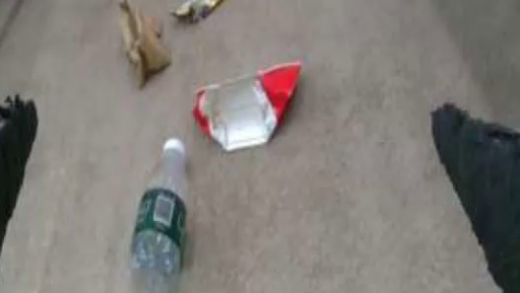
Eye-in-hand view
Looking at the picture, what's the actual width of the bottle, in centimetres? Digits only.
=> 5.6
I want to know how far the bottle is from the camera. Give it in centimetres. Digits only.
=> 55.0
